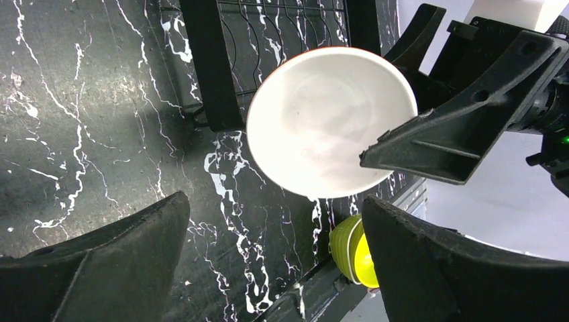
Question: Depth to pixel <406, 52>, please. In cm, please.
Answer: Roughly 23.5 cm.

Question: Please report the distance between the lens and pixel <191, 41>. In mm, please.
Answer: It's 251 mm away.

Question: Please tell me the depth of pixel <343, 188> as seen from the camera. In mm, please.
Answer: Looks like 227 mm.

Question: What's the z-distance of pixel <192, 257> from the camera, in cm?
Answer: I'd estimate 29.4 cm.

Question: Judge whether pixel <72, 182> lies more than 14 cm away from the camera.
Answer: yes

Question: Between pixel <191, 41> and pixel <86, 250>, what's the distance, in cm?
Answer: Approximately 22.0 cm.

